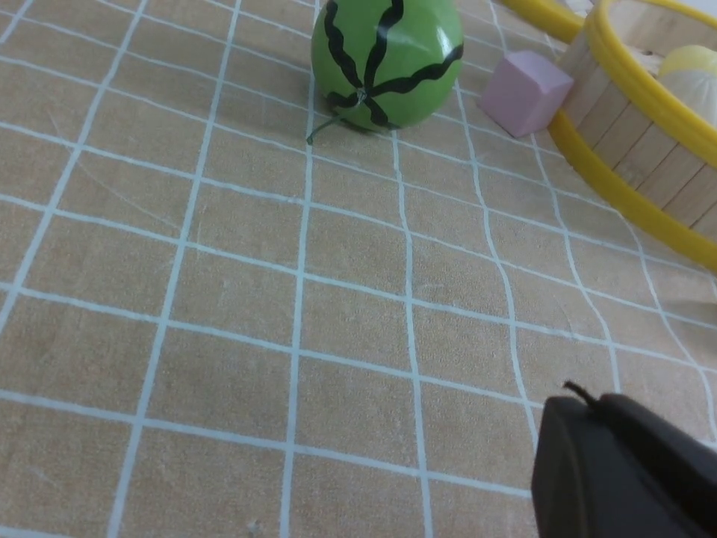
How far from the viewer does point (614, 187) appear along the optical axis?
1.326ft

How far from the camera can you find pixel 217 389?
0.712 feet

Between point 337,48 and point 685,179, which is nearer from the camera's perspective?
point 337,48

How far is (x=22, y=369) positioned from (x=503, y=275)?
8.22 inches

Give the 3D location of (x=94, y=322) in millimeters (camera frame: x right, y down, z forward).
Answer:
(-86, 17, 215)

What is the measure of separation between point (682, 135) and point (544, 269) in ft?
0.374

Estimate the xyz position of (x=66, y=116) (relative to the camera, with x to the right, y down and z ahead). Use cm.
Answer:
(-12.0, -6.3, 27.5)

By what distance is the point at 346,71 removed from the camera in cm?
31.7

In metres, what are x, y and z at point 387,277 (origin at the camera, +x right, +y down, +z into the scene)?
(0.012, 0.004, 0.286)

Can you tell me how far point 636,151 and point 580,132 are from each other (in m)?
0.039

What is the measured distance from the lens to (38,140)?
0.851 feet

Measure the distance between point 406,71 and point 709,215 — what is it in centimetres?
19.6

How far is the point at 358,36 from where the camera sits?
0.310 m

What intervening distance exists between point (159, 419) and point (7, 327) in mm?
54

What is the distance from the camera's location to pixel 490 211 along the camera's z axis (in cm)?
35.2

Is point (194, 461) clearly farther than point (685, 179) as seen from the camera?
No

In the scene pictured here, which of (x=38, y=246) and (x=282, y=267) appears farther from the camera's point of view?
(x=282, y=267)

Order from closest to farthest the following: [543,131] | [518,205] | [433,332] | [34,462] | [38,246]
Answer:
[34,462] → [38,246] → [433,332] → [518,205] → [543,131]

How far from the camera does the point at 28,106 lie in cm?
27.0

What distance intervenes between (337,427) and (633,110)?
267 mm

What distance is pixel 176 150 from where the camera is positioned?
0.942 feet

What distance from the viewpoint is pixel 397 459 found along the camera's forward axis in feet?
0.744

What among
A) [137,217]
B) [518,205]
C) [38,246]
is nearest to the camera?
[38,246]
